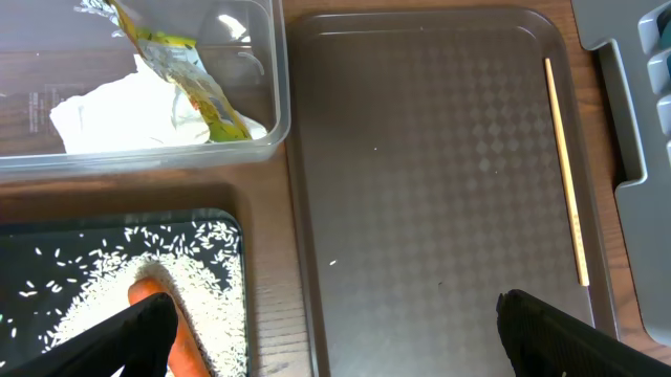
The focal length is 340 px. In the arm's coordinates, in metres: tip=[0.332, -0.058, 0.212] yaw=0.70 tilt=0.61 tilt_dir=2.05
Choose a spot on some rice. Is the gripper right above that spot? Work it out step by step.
Rice: pixel (199, 283)
Spot straight below the gripper: (299, 256)
Error right in the picture ~ -0.086 m
Error up in the picture ~ -0.023 m
Picture right, in the arm's axes = (cos(yaw), sin(yaw)) = (cos(0.70), sin(0.70)) = (0.765, 0.644)
Picture up, in the arm's axes = (-sin(yaw), cos(yaw)) = (-0.644, 0.765)
Move = error right * picture right + error up * picture up = -0.086 * (0.765, 0.644) + (-0.023) * (-0.644, 0.765) = (-0.051, -0.073) m
New position = tip + move = (0.332, -0.058) + (-0.051, -0.073) = (0.281, -0.131) m
Distance to move = sqrt((-0.051)**2 + (-0.073)**2) = 0.089 m
Lined up (within 0.02 m)? 0.089 >= 0.02, so no
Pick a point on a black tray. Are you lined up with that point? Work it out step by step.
Black tray: pixel (43, 274)
Spot straight below the gripper: (299, 256)
Error right in the picture ~ -0.211 m
Error up in the picture ~ -0.016 m
Picture right, in the arm's axes = (cos(yaw), sin(yaw)) = (cos(0.70), sin(0.70)) = (0.765, 0.644)
Picture up, in the arm's axes = (-sin(yaw), cos(yaw)) = (-0.644, 0.765)
Move = error right * picture right + error up * picture up = -0.211 * (0.765, 0.644) + (-0.016) * (-0.644, 0.765) = (-0.151, -0.148) m
New position = tip + move = (0.332, -0.058) + (-0.151, -0.148) = (0.181, -0.206) m
Distance to move = sqrt((-0.151)**2 + (-0.148)**2) = 0.211 m
Lined up (within 0.02 m)? 0.211 >= 0.02, so no
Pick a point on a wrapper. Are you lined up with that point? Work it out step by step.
Wrapper: pixel (194, 89)
Spot straight below the gripper: (299, 256)
Error right in the picture ~ -0.088 m
Error up in the picture ~ 0.133 m
Picture right, in the arm's axes = (cos(yaw), sin(yaw)) = (cos(0.70), sin(0.70)) = (0.765, 0.644)
Picture up, in the arm's axes = (-sin(yaw), cos(yaw)) = (-0.644, 0.765)
Move = error right * picture right + error up * picture up = -0.088 * (0.765, 0.644) + 0.133 * (-0.644, 0.765) = (-0.153, 0.045) m
New position = tip + move = (0.332, -0.058) + (-0.153, 0.045) = (0.179, -0.013) m
Distance to move = sqrt((-0.153)**2 + 0.045**2) = 0.159 m
Lined up (within 0.02 m)? 0.159 >= 0.02, so no
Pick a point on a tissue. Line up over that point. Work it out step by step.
Tissue: pixel (115, 115)
Spot straight below the gripper: (299, 256)
Error right in the picture ~ -0.164 m
Error up in the picture ~ 0.121 m
Picture right, in the arm's axes = (cos(yaw), sin(yaw)) = (cos(0.70), sin(0.70)) = (0.765, 0.644)
Picture up, in the arm's axes = (-sin(yaw), cos(yaw)) = (-0.644, 0.765)
Move = error right * picture right + error up * picture up = -0.164 * (0.765, 0.644) + 0.121 * (-0.644, 0.765) = (-0.203, -0.013) m
New position = tip + move = (0.332, -0.058) + (-0.203, -0.013) = (0.129, -0.071) m
Distance to move = sqrt((-0.203)**2 + (-0.013)**2) = 0.203 m
Lined up already (within 0.02 m)? 0.203 >= 0.02, so no
